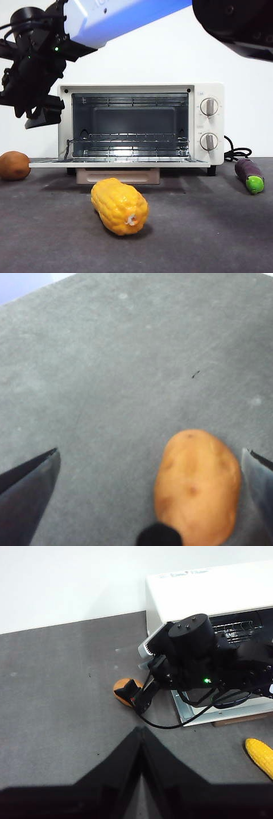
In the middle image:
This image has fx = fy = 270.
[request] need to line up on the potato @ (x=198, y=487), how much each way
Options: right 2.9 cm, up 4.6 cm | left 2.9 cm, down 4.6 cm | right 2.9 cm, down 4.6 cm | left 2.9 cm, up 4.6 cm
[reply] right 2.9 cm, down 4.6 cm
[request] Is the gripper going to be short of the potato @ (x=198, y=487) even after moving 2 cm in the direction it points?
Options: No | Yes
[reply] Yes
